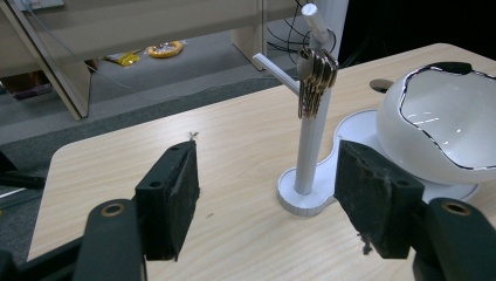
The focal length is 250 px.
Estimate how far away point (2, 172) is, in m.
1.007
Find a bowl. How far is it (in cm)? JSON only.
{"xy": [445, 125], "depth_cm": 30.3}
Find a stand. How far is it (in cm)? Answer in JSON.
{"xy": [309, 141], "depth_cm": 22.0}
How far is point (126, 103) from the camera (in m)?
1.525
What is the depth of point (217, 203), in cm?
29.4
